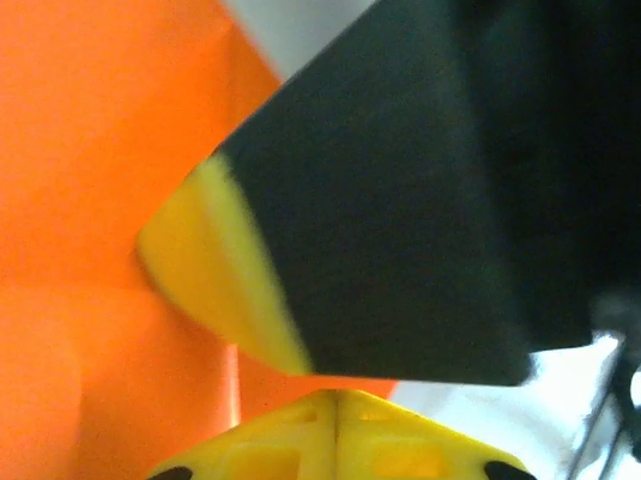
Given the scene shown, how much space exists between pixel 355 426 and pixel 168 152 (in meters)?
0.064

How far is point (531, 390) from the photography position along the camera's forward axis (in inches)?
7.34

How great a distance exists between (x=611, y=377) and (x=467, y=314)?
0.226 meters

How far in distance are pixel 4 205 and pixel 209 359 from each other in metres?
0.049

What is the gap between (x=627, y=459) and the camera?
0.248 m

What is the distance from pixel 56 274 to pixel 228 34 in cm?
6.2

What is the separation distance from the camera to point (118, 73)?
0.091m

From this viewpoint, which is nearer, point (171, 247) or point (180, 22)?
point (171, 247)

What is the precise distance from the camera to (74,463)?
0.286 ft

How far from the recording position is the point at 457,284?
0.060 metres

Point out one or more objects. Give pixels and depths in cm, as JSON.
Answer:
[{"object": "folded orange sheet", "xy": [67, 194], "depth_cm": 8.6}]

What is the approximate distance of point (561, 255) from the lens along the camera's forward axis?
6.5 centimetres

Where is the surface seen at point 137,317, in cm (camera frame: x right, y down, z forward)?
(-3.6, 1.5, 9.4)

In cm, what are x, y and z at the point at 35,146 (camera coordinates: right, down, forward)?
(-5.0, -1.6, 8.3)

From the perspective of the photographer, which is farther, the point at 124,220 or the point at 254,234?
the point at 124,220

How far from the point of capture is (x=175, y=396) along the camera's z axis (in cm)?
9.9

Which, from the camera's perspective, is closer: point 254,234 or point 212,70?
point 254,234

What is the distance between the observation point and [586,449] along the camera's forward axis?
0.220 metres
